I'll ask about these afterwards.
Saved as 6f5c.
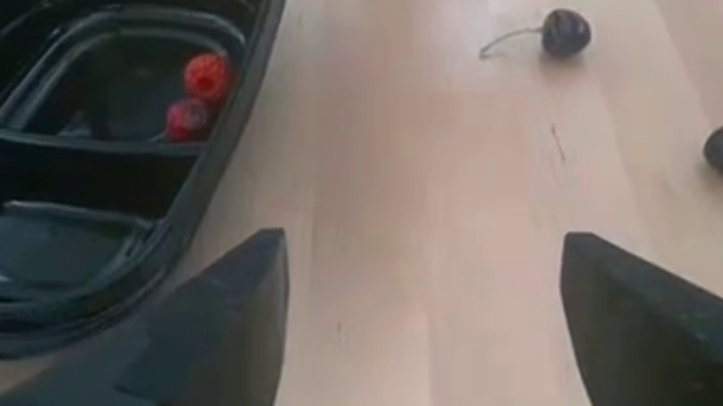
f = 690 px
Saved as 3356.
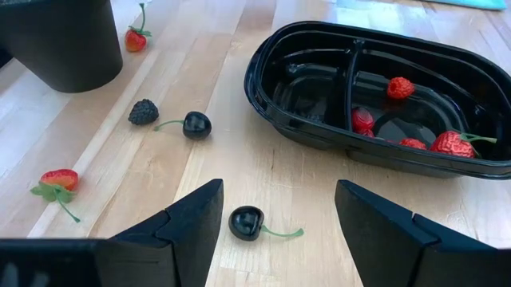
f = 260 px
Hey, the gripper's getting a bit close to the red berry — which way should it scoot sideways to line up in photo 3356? right
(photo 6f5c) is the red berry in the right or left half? left
